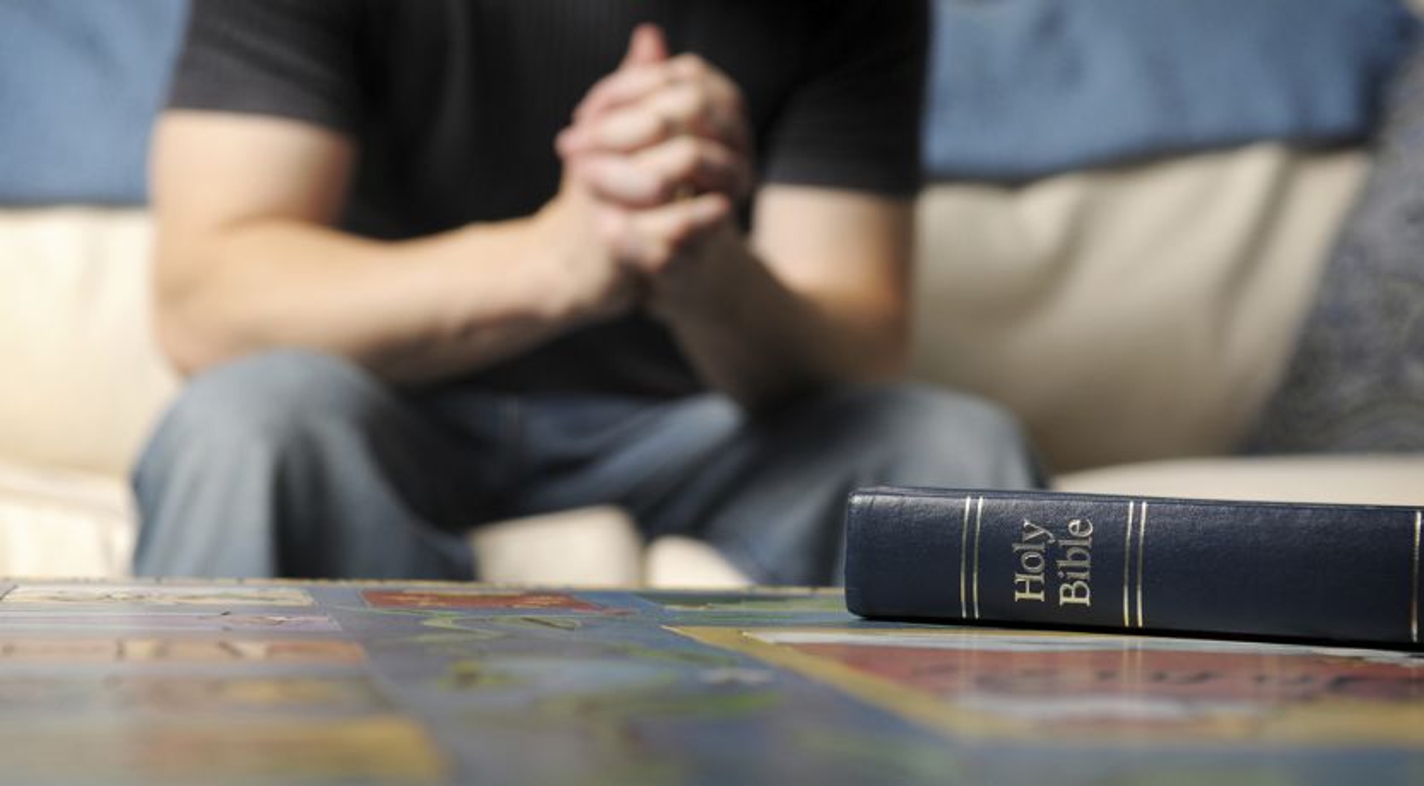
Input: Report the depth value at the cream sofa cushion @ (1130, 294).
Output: Looks like 2143 millimetres.
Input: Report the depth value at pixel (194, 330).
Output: Looks like 1729 millimetres.
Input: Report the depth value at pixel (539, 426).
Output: Looks like 1787 millimetres.
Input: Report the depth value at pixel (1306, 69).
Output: Looks like 2160 millimetres.
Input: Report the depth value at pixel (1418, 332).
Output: Looks like 1939 millimetres.
